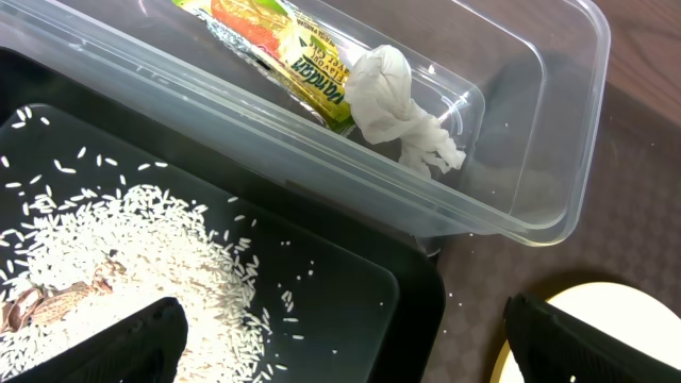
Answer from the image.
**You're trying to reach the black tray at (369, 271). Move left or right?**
right

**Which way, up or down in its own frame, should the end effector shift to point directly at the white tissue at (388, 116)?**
up

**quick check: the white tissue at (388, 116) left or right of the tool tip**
right

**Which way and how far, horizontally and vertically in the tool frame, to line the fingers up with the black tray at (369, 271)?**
18 millimetres to the right; 69 millimetres down

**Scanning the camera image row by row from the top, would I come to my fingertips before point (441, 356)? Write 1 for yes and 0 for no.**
1

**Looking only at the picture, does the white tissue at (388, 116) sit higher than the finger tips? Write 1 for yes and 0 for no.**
1

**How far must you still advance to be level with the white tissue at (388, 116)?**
approx. 121 millimetres

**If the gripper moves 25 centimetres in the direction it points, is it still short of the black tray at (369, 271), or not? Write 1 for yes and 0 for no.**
0

